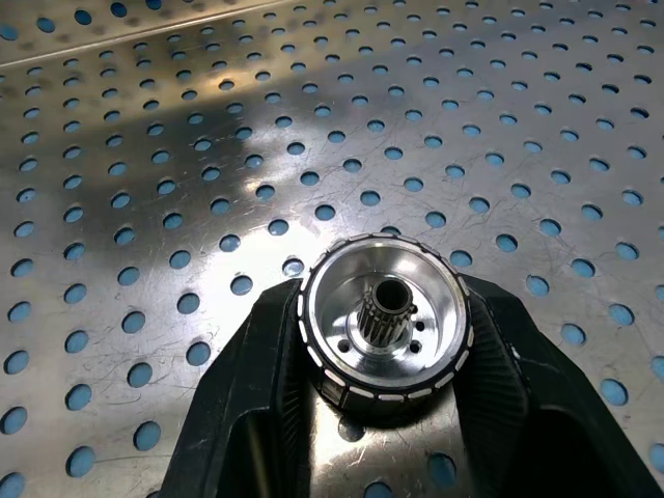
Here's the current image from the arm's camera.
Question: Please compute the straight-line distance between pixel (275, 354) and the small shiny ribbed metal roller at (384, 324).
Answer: About 2.3 centimetres.

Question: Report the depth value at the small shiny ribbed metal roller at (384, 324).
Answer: About 8.0 centimetres.

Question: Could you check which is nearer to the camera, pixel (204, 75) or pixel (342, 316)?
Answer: Pixel (342, 316).

